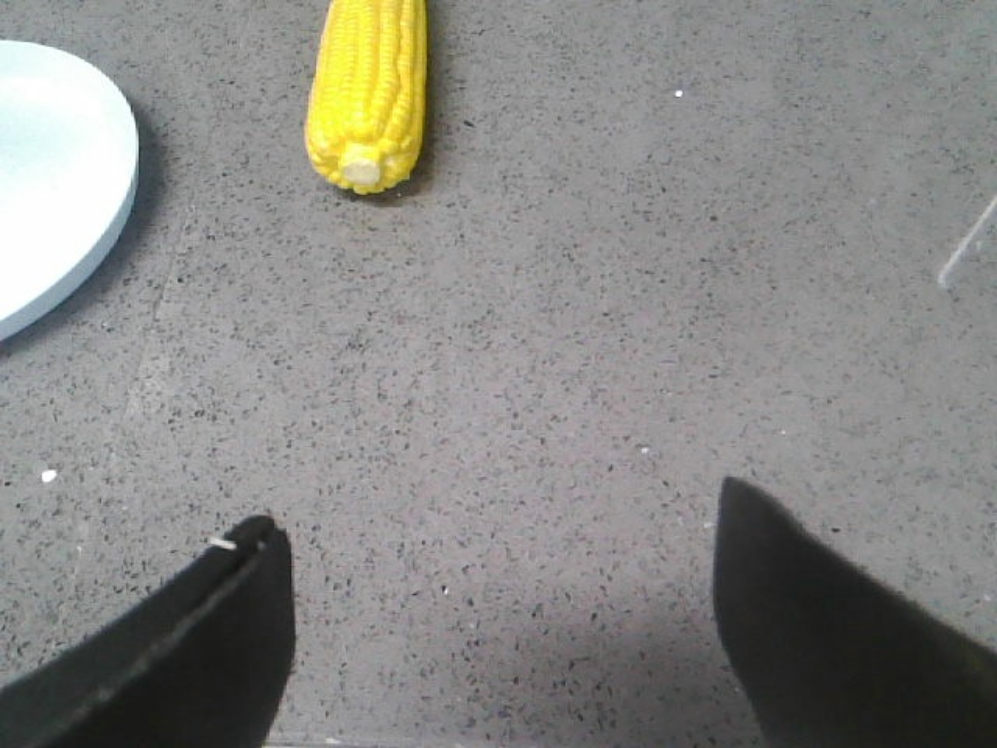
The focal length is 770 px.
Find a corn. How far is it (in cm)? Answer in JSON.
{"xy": [368, 86], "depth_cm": 32.4}
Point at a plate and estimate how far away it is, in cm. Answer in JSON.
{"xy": [67, 120], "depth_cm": 36.9}
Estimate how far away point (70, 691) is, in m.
0.071
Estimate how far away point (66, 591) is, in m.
0.262
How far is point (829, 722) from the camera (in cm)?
8.3
